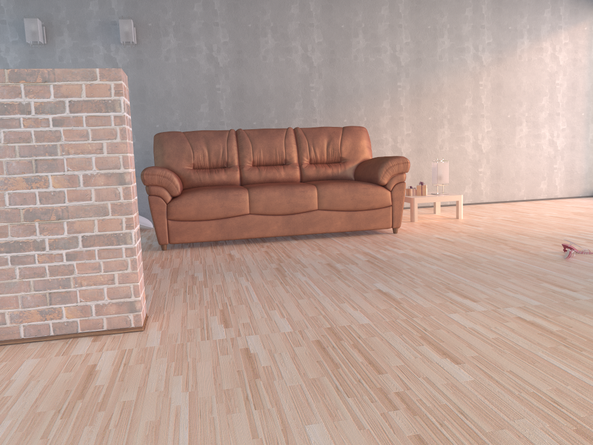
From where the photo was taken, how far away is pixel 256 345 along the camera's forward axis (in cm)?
191

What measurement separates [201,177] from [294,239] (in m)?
1.03

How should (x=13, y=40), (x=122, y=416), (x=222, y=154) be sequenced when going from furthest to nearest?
(x=13, y=40)
(x=222, y=154)
(x=122, y=416)

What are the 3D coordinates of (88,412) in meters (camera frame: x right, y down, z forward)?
(-0.59, 0.54, 1.45)

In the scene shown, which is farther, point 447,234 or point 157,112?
point 157,112

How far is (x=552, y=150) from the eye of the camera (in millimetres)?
6519

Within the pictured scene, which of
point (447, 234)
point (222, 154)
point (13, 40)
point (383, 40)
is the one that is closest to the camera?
point (447, 234)

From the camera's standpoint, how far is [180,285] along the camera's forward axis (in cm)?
288

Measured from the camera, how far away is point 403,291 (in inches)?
101

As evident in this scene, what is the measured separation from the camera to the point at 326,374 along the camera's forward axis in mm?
1639

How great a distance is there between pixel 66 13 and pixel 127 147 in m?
4.04

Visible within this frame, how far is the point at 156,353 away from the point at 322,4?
16.0 feet

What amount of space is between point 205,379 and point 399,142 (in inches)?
194

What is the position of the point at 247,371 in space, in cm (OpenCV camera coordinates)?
(-16, 49, 169)

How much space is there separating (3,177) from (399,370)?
5.29 ft

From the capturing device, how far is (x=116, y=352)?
1.90 meters

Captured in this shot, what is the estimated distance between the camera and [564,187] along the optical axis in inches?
261

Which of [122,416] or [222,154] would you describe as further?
[222,154]

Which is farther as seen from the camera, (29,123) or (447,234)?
(447,234)

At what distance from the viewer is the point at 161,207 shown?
394 centimetres

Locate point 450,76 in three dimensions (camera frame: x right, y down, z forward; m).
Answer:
(1.84, -1.74, 6.13)

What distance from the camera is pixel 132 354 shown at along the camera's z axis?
187 cm

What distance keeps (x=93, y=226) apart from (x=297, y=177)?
285 cm
